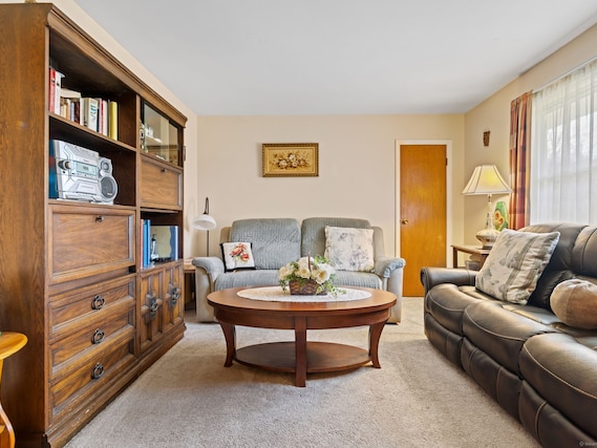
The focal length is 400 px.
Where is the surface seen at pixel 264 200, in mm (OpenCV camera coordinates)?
(-418, -288, 5040)

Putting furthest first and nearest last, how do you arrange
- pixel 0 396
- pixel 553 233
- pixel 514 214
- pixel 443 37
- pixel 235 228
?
1. pixel 235 228
2. pixel 514 214
3. pixel 443 37
4. pixel 553 233
5. pixel 0 396

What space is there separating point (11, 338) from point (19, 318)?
0.13 meters

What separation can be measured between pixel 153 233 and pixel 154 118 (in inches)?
33.6

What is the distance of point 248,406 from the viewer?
206 cm

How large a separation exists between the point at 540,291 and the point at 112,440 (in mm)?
2424

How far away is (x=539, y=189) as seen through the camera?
11.3 feet

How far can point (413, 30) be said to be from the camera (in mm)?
2848

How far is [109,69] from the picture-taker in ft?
6.94

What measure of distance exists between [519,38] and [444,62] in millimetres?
603

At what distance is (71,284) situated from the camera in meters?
1.82

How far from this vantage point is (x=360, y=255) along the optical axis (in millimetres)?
4269

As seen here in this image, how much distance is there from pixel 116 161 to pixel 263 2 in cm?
132

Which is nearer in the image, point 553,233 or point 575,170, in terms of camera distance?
point 553,233

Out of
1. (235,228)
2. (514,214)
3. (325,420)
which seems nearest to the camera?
(325,420)

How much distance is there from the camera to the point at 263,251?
14.8ft

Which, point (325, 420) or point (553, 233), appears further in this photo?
point (553, 233)

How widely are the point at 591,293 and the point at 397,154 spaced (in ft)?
11.1

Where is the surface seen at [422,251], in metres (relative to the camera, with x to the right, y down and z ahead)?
(1.56, 0.34, 5.08)

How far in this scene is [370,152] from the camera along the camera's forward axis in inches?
198

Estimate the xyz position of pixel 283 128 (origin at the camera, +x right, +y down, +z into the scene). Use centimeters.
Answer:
(-18, -119, 505)

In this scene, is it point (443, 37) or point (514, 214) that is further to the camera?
point (514, 214)

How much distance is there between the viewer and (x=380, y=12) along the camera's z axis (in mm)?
2587
